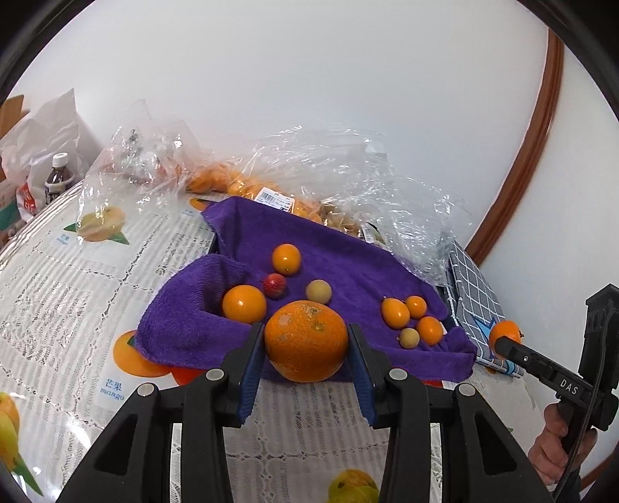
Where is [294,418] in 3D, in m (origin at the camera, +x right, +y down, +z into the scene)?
(-0.008, 0.106, 0.144)

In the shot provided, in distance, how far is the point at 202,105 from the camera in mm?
344

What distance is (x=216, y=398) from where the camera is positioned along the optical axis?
0.07 meters

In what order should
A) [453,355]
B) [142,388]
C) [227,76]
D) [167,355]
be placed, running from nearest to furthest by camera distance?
[142,388]
[167,355]
[453,355]
[227,76]

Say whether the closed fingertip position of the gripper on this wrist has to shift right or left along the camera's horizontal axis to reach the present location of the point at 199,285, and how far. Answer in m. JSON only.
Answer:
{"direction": "left", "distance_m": 0.073}

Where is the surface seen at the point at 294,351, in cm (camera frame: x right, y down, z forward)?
(-0.5, 3.6, 9.9)

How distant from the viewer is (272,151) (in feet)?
1.24

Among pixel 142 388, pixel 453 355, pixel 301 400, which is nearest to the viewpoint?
pixel 142 388

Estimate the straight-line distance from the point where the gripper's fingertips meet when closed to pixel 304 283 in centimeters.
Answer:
13.7

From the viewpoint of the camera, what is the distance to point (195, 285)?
0.493 feet

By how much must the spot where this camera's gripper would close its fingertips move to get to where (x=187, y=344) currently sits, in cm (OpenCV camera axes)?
(-7.7, 1.4, 0.5)

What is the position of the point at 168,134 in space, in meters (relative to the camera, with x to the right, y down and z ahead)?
(-0.196, -0.191, 0.257)

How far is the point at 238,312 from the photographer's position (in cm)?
16.9

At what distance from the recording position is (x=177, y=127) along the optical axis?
26.4 centimetres

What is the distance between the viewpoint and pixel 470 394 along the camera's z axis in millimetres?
59

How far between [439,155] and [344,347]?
1.888 ft

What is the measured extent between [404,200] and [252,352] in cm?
40.2

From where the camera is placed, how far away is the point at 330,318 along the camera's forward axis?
110mm

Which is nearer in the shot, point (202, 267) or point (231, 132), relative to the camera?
point (202, 267)

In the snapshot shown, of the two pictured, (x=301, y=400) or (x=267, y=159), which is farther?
(x=267, y=159)

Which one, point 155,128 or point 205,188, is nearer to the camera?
point 155,128

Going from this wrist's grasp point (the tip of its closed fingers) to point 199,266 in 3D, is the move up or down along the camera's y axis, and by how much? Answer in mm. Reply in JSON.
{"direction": "up", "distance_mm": 36}

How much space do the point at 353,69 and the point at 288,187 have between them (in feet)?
0.94

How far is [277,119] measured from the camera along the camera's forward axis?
1.281 feet

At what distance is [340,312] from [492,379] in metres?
0.31

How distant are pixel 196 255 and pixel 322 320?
0.18m

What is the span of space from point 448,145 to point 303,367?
614mm
